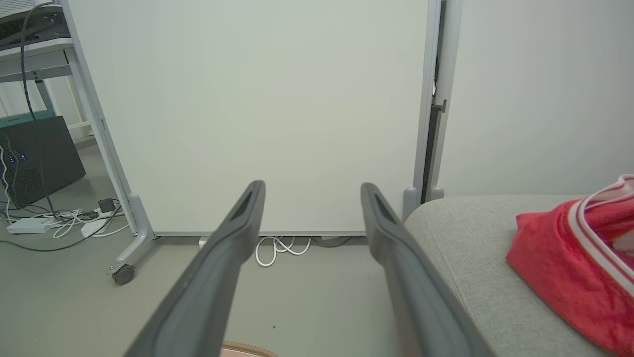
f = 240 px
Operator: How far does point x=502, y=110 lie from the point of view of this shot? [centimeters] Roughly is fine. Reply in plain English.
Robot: The range from the camera to point x=502, y=110 is 63 cm.
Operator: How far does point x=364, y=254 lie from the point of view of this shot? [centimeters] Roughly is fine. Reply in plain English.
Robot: The range from the camera to point x=364, y=254 is 84 cm.
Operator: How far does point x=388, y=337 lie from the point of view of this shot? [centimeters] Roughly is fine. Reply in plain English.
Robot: The range from the camera to point x=388, y=337 is 57 cm.
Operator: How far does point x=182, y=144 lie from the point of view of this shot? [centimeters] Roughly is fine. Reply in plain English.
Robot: The range from the camera to point x=182, y=144 is 76 cm.
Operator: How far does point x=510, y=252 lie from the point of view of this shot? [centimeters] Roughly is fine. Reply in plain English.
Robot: The range from the camera to point x=510, y=252 is 29 cm.
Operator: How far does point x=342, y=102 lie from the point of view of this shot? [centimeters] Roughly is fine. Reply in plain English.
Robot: The range from the camera to point x=342, y=102 is 66 cm.
